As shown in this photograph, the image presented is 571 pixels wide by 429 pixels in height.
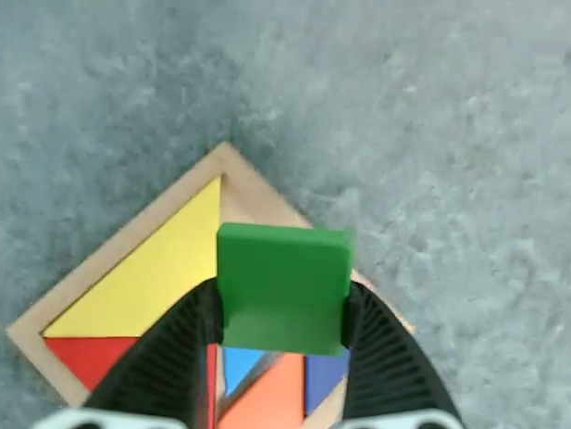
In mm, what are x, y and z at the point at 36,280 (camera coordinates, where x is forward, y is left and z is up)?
(181, 106, -28)

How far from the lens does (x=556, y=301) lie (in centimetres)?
19.9

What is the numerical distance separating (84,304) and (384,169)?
5.74 inches

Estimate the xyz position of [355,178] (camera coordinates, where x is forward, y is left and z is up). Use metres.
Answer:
(0.201, -0.034, 0.018)

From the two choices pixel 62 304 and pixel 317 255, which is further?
pixel 62 304

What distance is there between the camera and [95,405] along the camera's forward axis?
0.248 ft

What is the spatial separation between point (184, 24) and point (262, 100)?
55 mm

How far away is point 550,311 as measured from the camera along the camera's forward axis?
19.8 centimetres

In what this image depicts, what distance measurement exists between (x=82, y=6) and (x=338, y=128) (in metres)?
0.14

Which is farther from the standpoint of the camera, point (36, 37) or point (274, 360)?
point (36, 37)

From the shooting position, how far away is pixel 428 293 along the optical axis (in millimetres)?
194

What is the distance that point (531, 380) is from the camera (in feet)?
0.63

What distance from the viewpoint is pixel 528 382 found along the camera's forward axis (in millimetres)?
191

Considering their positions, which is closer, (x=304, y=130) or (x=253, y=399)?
(x=253, y=399)

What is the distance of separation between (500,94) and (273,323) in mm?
179

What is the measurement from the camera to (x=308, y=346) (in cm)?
12.0

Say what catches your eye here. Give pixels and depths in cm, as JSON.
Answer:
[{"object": "tray", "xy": [117, 251], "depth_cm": 17.7}]

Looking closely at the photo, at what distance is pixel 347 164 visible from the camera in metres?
0.20
